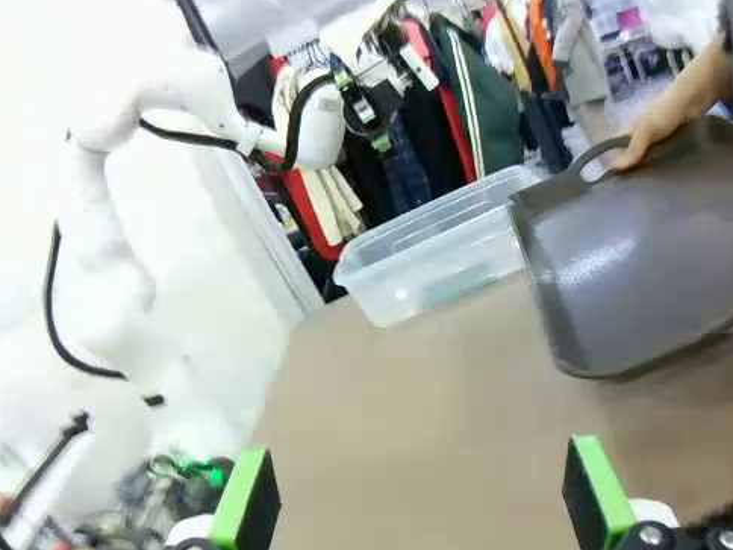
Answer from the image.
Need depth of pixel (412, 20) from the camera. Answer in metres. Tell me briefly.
Roughly 1.80 m.
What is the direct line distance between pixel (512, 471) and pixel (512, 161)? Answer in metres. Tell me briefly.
Just about 1.55 m.
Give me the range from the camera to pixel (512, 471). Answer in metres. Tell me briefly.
The camera is 0.41 m from pixel (512, 471).
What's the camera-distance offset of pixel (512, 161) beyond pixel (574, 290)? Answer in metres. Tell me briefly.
Around 1.38 m, I think.
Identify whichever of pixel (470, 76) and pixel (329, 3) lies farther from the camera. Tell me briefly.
Farther: pixel (329, 3)
